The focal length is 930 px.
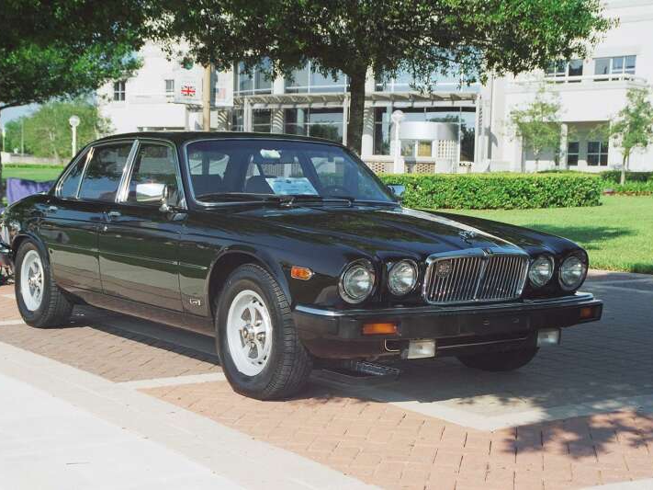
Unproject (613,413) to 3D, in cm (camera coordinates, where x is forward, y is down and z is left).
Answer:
(589, 106, -181)

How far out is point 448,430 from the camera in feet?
17.9

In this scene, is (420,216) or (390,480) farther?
(420,216)

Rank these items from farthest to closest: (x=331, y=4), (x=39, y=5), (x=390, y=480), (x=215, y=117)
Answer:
(x=215, y=117) → (x=331, y=4) → (x=39, y=5) → (x=390, y=480)

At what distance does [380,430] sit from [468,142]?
46521 millimetres

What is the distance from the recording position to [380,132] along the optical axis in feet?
177

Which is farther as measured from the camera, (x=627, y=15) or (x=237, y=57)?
(x=627, y=15)

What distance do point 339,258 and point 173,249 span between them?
1620 millimetres

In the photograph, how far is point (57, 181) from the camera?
857 cm

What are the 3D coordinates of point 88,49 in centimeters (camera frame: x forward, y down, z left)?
(1881, -396, 482)

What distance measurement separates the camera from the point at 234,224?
20.3 feet

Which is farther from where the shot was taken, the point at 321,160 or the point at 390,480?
the point at 321,160

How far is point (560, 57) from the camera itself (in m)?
17.1

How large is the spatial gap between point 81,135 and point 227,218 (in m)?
76.7

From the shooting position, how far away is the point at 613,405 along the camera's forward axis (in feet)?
20.0

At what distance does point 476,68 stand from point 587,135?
33.8 metres

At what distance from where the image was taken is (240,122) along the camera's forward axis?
5918 cm

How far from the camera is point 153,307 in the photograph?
6904mm

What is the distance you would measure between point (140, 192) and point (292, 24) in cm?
806

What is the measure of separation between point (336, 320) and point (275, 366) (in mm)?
664

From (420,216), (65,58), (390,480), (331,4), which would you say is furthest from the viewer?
(65,58)

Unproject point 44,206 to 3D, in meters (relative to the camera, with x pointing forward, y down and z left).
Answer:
(8.36, -0.35, 2.54)

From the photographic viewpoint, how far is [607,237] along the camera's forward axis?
62.8 feet
